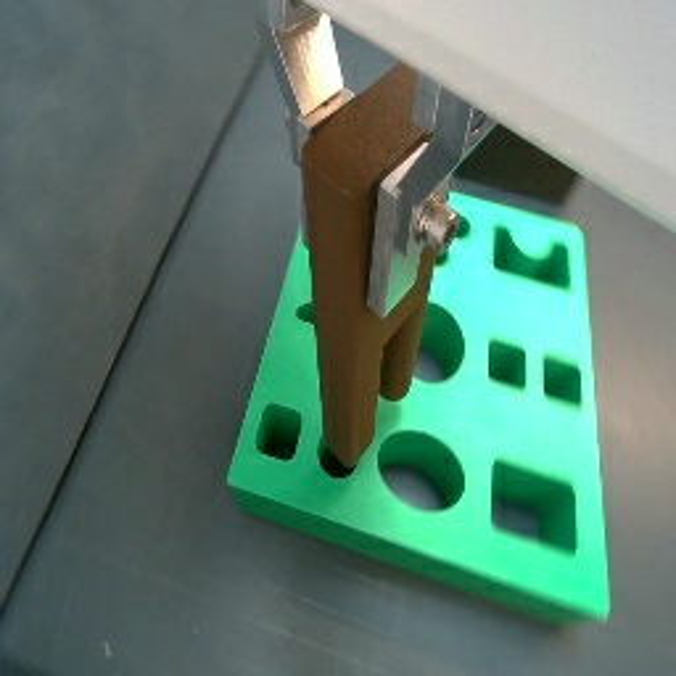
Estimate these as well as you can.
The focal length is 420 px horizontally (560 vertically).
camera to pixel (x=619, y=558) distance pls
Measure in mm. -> 292mm
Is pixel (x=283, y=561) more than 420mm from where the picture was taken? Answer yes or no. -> no
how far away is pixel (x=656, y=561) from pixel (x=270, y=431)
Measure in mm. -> 283mm
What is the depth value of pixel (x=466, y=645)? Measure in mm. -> 268mm
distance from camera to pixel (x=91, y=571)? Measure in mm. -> 278mm
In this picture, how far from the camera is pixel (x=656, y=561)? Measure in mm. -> 292mm
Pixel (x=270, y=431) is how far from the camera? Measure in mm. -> 293mm
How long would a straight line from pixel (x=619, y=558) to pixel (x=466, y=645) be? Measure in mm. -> 125mm
